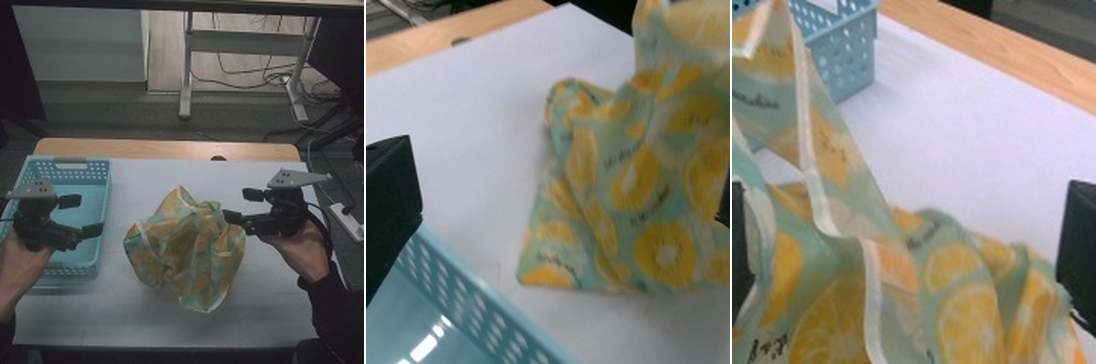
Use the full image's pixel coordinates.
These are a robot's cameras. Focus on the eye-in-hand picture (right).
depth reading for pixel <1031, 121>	425 millimeters
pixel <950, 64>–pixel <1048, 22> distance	1507 millimeters
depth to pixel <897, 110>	439 millimeters
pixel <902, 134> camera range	415 millimeters
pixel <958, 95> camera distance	455 millimeters
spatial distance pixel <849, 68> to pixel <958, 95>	105 millimeters
